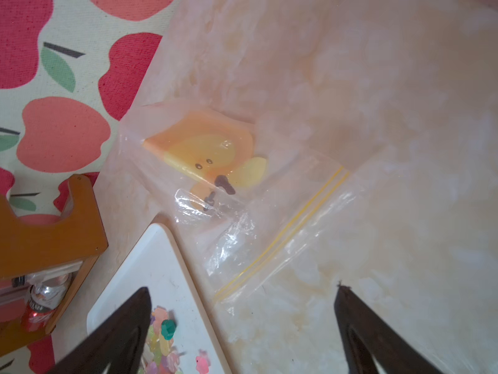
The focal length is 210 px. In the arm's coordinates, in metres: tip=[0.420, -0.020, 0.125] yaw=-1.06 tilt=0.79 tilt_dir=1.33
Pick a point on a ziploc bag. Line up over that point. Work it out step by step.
Ziploc bag: at (242, 187)
Going straight down, the gripper lands at: (317, 247)
Offset right in the image ≈ -0.081 m
Offset up in the image ≈ 0.051 m
Image right, in the arm's axes = (cos(yaw), sin(yaw)) = (cos(-1.06), sin(-1.06)) = (0.489, -0.872)
Image up, in the arm's axes = (-sin(yaw), cos(yaw)) = (0.872, 0.489)
Move = offset right × image right + offset up × image up = -0.081 × (0.489, -0.872) + 0.051 × (0.872, 0.489) = (0.005, 0.096) m
Goal = tip + move = (0.420, -0.020) + (0.005, 0.096) = (0.425, 0.076) m
Length of the move = √(0.005² + 0.096²) = 0.096 m
Lined up already (within 0.02 m)? 0.096 ≥ 0.02, so no
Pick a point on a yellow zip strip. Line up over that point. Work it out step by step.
Yellow zip strip: at (217, 298)
Going straight down, the gripper lands at: (317, 247)
Offset right in the image ≈ -0.119 m
Offset up in the image ≈ -0.075 m
Image right, in the arm's axes = (cos(yaw), sin(yaw)) = (cos(-1.06), sin(-1.06)) = (0.489, -0.872)
Image up, in the arm's axes = (-sin(yaw), cos(yaw)) = (0.872, 0.489)
Move = offset right × image right + offset up × image up = -0.119 × (0.489, -0.872) + (-0.075) × (0.872, 0.489) = (-0.124, 0.067) m
Goal = tip + move = (0.420, -0.020) + (-0.124, 0.067) = (0.296, 0.047) m
Length of the move = √((-0.124)² + 0.067²) = 0.141 m
Lined up already (within 0.02 m)? 0.141 ≥ 0.02, so no
